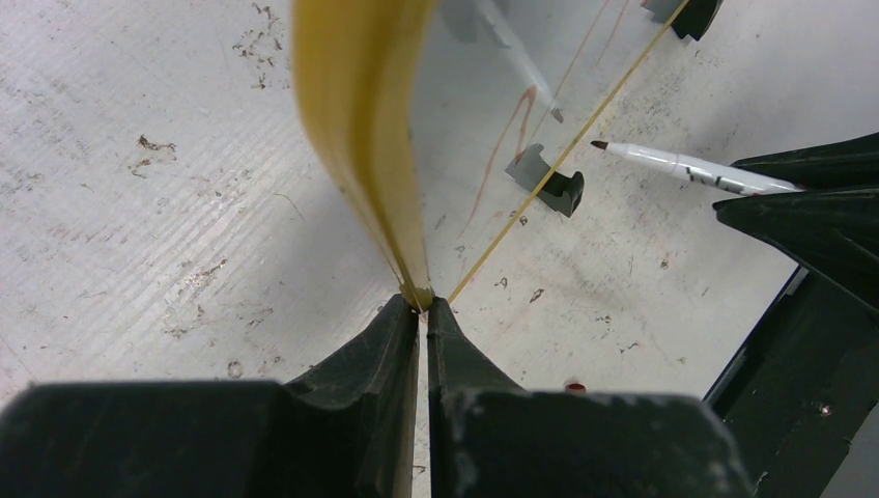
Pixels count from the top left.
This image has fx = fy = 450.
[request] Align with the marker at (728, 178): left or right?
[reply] right
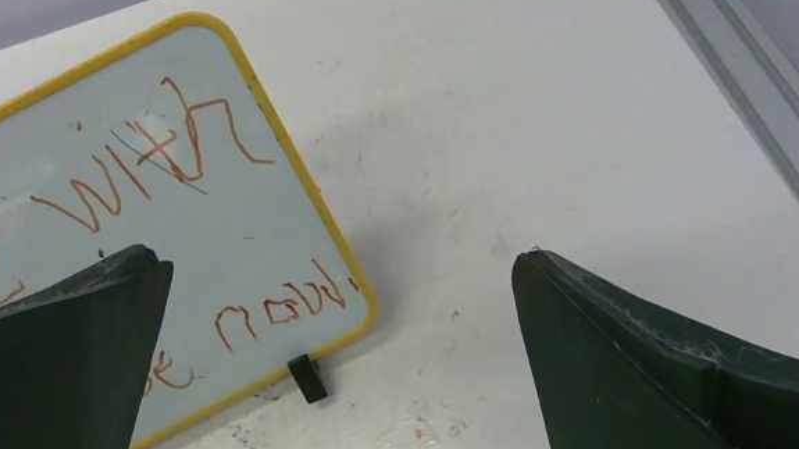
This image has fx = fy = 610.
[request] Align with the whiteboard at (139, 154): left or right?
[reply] left
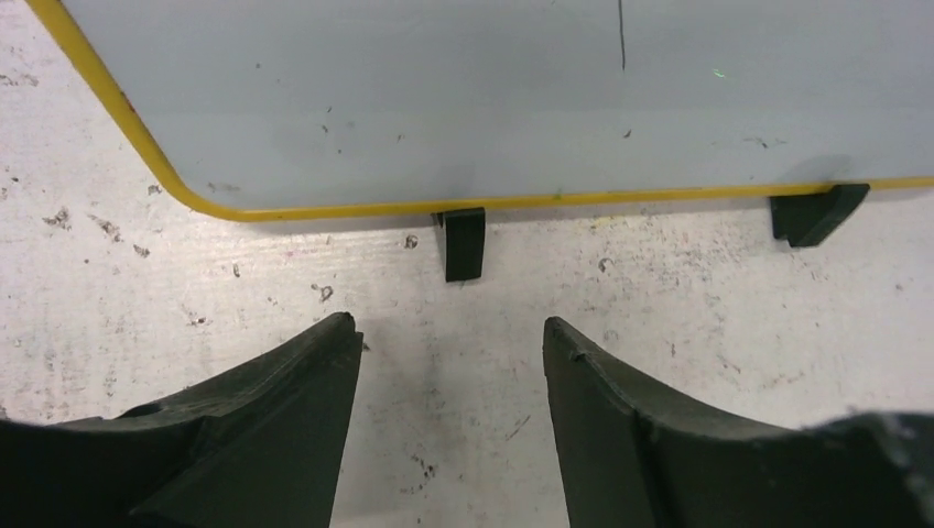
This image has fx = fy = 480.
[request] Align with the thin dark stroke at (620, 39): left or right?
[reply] right
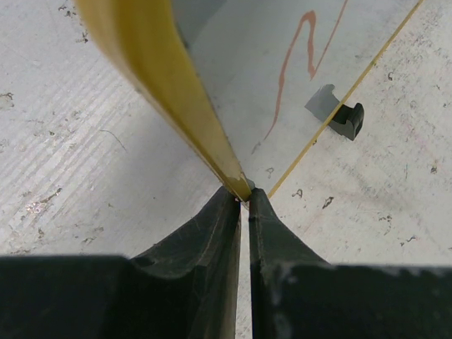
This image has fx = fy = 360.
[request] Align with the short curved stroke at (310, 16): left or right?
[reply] right
